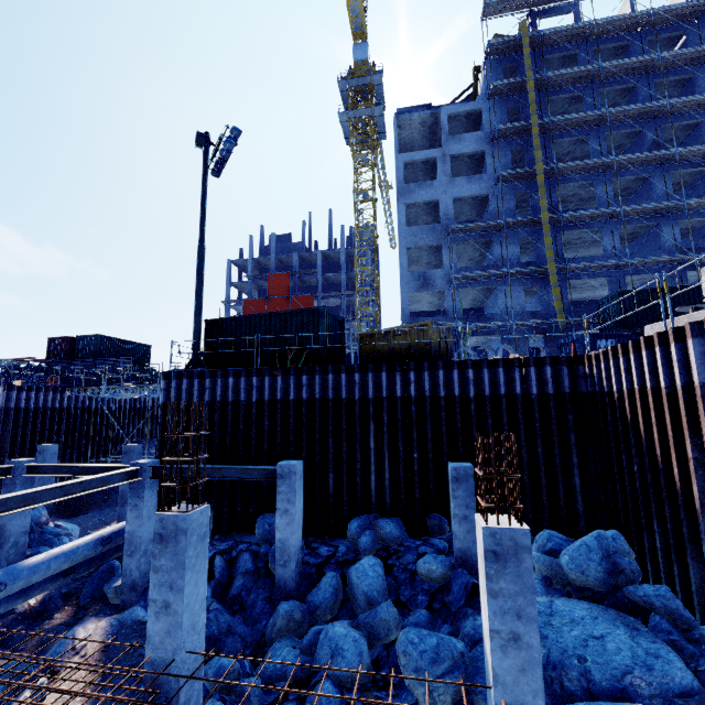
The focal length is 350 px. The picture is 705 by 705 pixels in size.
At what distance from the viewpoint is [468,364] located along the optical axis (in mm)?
12266

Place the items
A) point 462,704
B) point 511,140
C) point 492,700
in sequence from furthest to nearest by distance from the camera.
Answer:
point 511,140
point 462,704
point 492,700

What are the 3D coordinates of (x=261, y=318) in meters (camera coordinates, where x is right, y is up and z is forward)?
(-4.01, 1.48, 15.57)

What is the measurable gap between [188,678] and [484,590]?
165 inches

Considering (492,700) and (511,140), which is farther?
(511,140)

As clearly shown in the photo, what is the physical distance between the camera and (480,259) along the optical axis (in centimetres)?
3391

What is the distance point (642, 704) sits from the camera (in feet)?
17.1

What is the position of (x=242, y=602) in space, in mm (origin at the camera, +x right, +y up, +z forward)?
(-3117, -7095, 10023)

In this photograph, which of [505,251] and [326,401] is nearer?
[326,401]

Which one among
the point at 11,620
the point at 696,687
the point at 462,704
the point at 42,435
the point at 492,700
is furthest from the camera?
the point at 42,435

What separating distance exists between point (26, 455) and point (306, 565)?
20004 millimetres

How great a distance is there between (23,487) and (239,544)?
7.88 meters

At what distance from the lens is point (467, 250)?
31906 millimetres

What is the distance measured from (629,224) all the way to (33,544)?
40.3 metres

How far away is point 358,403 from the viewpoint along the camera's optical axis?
12758mm

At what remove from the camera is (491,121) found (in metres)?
30.1

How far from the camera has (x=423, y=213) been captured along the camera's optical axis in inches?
1298

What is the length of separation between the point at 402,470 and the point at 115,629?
9.09 meters

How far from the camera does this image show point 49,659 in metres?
5.21

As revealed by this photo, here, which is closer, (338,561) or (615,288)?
(338,561)

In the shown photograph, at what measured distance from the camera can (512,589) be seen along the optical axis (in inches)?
180

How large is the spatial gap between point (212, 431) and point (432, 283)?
69.8ft

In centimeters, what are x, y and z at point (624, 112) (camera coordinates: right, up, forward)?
(2085, 1839, 2706)
